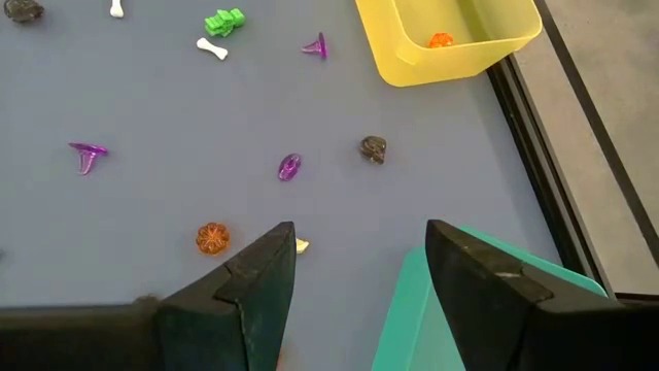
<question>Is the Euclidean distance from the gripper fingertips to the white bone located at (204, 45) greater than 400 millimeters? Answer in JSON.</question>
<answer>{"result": false}</answer>
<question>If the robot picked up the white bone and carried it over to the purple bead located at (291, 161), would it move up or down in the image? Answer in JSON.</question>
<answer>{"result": "down"}</answer>
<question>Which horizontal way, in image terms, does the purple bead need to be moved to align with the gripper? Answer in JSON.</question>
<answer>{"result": "right"}</answer>
